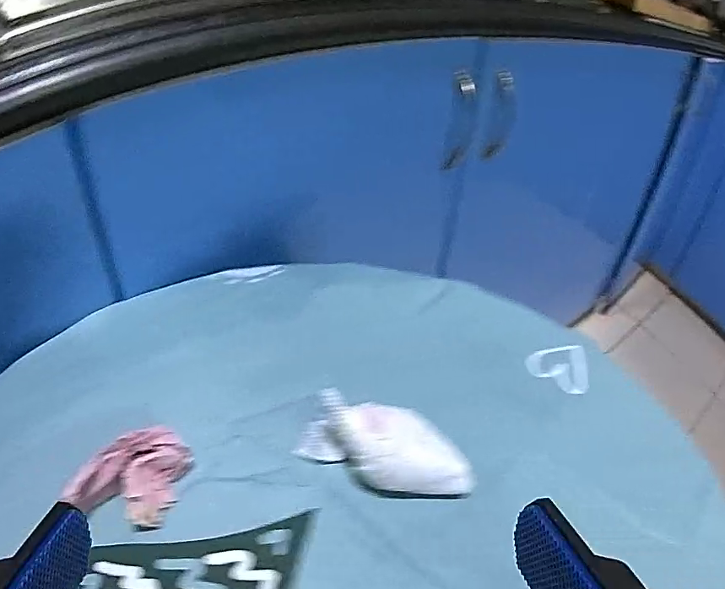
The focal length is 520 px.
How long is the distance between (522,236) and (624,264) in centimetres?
64.1

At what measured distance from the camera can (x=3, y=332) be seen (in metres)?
0.301

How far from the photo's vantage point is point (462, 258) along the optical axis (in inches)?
26.26

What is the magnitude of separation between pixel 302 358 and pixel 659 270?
4.959ft

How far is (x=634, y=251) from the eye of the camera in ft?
3.905

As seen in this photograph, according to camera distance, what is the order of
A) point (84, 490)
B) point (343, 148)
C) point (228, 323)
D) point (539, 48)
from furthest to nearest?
point (539, 48) → point (343, 148) → point (228, 323) → point (84, 490)

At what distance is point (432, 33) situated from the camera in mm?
406

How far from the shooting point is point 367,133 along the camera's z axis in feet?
1.420

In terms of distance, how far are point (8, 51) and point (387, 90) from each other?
0.293 metres

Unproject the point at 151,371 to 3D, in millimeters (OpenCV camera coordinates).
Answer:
(-132, 47, 306)

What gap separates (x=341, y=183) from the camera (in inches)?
17.66

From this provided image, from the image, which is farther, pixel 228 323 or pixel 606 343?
pixel 606 343

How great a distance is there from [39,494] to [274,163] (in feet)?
0.932

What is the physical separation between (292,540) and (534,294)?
0.783 meters

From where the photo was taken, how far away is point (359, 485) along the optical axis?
264mm

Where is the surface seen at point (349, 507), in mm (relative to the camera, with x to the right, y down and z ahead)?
(-5, 109, 253)

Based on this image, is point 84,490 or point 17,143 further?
point 17,143

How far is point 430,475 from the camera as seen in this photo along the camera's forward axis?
0.838 ft

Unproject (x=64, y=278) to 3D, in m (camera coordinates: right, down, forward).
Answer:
(-0.203, -0.017, 0.317)

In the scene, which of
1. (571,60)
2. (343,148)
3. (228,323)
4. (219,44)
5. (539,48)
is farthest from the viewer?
(571,60)

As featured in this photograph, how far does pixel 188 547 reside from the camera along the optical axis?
227 millimetres

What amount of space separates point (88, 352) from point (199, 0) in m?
0.258

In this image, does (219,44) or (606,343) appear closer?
(219,44)
